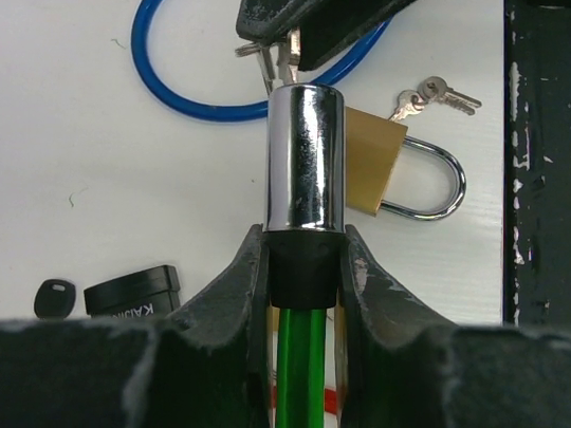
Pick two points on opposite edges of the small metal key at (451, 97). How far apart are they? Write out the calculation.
Real size: about 4.2 cm
Edges: (422, 83), (475, 109)
Apparent size = sqrt((475 - 422)^2 + (109 - 83)^2) = 59 px
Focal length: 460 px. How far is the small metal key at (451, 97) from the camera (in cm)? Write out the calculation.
Depth = focal length * real size / apparent size = 460 * 4.2 / 59 = 32.7 cm
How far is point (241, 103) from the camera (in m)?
0.35
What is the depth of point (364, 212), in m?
0.31
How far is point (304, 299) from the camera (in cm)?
11.0
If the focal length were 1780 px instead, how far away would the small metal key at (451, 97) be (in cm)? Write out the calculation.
Depth = focal length * real size / apparent size = 1780 * 4.2 / 59 = 126.7 cm
